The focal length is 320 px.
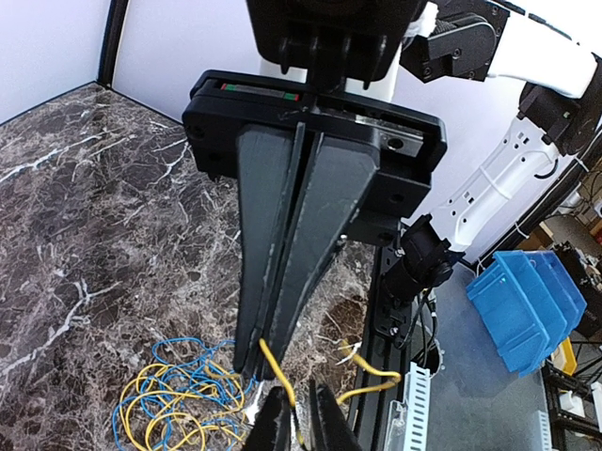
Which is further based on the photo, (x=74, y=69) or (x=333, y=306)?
(x=74, y=69)

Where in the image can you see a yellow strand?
[277,374]

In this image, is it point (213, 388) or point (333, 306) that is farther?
point (333, 306)

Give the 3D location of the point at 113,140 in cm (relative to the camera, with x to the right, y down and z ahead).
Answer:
(-31.2, -15.0, 48.8)

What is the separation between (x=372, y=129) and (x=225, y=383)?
30.2 centimetres

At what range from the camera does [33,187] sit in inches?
13.92

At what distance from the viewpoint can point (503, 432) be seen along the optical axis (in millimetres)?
384

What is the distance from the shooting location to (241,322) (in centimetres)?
9.2

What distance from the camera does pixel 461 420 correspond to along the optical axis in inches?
14.88

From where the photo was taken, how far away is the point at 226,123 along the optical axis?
0.106 m

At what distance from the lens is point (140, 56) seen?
61.1 centimetres

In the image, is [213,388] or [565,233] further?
[565,233]

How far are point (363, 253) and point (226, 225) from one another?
24.4 cm

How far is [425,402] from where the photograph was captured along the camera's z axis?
0.381 meters

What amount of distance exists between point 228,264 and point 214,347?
0.396 ft

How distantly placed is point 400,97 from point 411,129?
1.614 ft

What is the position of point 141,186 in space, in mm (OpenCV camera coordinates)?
(-228, -61, 447)

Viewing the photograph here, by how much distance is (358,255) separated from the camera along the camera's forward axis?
0.548 meters
